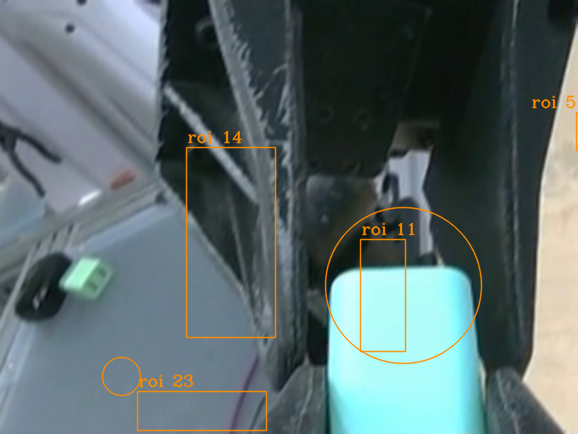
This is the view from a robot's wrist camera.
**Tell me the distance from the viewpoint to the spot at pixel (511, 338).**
15.7 cm

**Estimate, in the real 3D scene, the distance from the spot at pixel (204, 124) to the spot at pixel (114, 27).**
36.8 cm

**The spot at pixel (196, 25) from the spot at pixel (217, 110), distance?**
1.8 cm

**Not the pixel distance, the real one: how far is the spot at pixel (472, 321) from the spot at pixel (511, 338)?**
2.3 cm

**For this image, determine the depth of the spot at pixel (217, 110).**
18.9 cm

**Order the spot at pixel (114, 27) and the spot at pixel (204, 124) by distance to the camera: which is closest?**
the spot at pixel (204, 124)

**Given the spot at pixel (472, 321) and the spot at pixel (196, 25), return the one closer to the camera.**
the spot at pixel (472, 321)

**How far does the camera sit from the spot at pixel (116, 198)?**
111.7 cm

